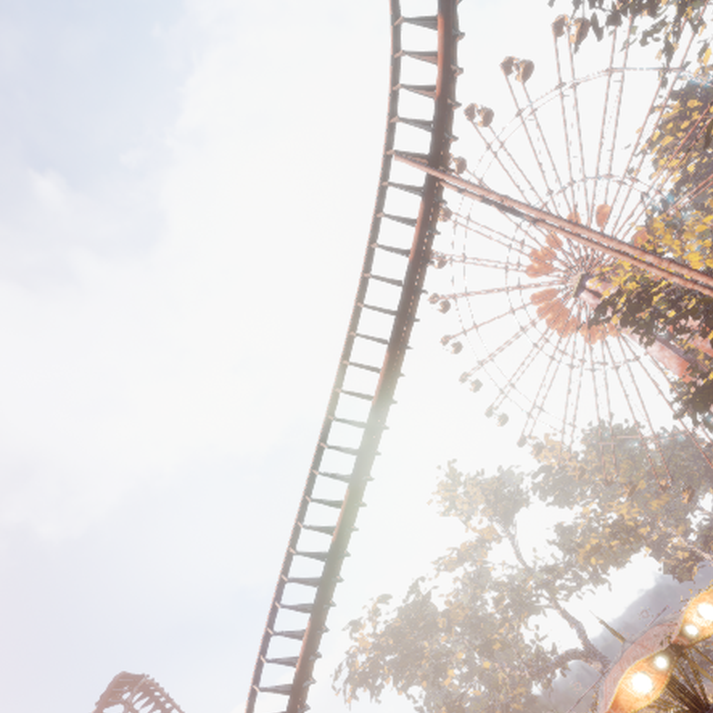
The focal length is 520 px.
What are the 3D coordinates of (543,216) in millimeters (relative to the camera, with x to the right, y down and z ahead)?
(4180, -3040, 12159)

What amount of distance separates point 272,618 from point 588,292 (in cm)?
4307

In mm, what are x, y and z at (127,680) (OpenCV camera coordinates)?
(-13727, 19484, 28436)

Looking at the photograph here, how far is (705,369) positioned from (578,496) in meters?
39.3

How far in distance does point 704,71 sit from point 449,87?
212 feet

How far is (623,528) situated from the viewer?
5668 centimetres

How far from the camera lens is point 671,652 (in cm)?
1002

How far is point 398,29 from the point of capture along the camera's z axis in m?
15.6

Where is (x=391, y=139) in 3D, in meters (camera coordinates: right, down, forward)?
(0.99, -6.13, 15.77)

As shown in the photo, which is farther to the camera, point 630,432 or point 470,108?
point 630,432

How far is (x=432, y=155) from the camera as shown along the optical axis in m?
15.5

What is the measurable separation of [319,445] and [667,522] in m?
77.5

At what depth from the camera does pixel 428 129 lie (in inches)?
626

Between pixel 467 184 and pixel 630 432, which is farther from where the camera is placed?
pixel 630 432

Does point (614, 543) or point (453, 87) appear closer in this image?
point (453, 87)

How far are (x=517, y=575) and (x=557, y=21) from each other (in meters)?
56.3

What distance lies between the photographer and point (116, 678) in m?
28.4

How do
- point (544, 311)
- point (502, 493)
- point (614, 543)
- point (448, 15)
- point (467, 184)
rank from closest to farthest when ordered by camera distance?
point (467, 184) < point (448, 15) < point (544, 311) < point (614, 543) < point (502, 493)

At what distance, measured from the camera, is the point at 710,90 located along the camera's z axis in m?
65.4

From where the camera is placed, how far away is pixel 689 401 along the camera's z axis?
2954cm

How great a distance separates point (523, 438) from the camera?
62.5 meters

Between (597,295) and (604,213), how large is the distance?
24.2ft

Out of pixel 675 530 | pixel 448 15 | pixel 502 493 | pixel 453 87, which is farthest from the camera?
pixel 675 530
